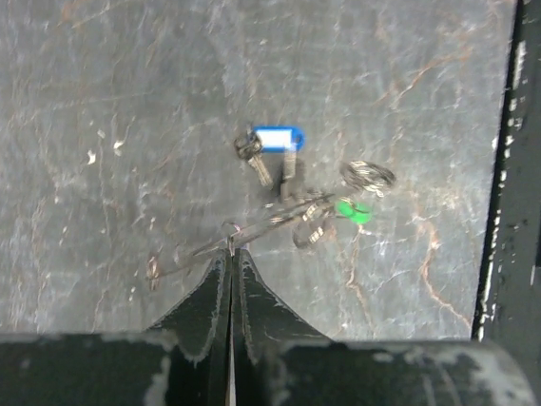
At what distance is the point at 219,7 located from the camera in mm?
371

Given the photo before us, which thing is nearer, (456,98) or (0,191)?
(0,191)

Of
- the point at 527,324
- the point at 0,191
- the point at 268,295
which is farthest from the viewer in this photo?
the point at 527,324

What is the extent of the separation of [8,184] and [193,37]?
0.676 ft

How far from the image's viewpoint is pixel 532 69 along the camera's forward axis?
39.6 cm

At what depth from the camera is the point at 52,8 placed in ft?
1.16

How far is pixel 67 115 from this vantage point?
34.4 centimetres

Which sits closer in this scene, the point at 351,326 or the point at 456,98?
the point at 351,326

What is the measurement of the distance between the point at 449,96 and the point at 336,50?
0.11 metres

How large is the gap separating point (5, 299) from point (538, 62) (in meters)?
0.52

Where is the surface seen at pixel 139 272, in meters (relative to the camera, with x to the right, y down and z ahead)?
(-0.111, 0.058, 0.337)

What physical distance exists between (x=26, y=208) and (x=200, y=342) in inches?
12.77

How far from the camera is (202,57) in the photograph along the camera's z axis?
0.36 m

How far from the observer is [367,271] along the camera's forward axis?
1.178ft

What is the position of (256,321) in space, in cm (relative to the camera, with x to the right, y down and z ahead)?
(-0.3, 2.5, 8.5)

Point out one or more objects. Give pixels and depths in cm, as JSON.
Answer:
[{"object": "blue-tagged key", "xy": [277, 138], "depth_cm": 36.0}, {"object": "table", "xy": [18, 121], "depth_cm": 33.9}]

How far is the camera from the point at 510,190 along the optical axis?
0.38 metres

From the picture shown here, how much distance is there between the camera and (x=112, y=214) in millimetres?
340
